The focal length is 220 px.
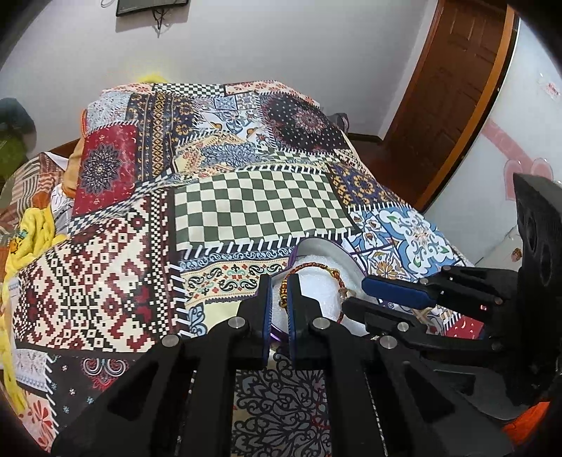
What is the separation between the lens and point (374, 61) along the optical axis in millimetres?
1249

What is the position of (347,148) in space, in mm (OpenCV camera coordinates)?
(201, -237, 607)

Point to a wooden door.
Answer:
[453, 88]

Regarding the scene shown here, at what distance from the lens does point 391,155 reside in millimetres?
1871

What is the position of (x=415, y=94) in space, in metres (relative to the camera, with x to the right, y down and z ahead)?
(1.208, -1.194, 1.405)

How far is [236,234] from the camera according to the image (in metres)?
0.21

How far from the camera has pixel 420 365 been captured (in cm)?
5.0

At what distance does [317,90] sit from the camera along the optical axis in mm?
1365

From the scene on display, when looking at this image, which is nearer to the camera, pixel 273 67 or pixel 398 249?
pixel 398 249

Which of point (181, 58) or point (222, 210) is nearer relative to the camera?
point (222, 210)

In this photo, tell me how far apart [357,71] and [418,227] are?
1.64 meters

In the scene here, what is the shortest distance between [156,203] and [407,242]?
0.32 meters

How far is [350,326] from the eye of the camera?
0.15 meters

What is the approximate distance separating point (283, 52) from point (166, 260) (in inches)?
56.70

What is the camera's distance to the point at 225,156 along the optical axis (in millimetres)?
352

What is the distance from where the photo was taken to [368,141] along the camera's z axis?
1.97 metres

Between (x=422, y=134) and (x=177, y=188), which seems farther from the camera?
(x=422, y=134)

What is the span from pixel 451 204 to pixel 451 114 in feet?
2.95
